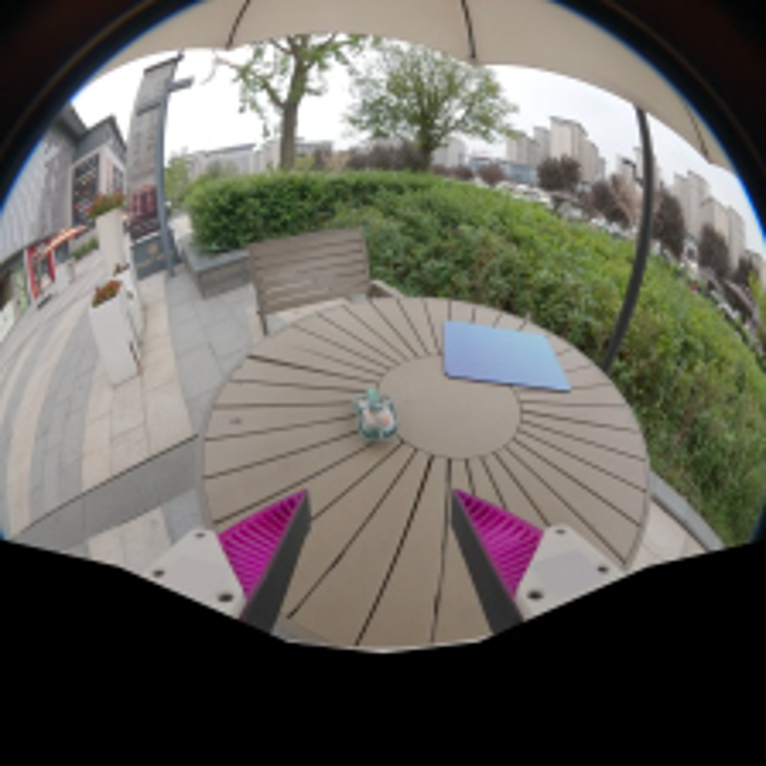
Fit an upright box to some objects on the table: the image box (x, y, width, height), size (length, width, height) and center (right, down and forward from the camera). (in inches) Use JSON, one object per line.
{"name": "small teal figurine", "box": [356, 390, 41, 51], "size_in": [3.3, 2.0, 0.8], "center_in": [-0.4, 1.9, 17.1]}

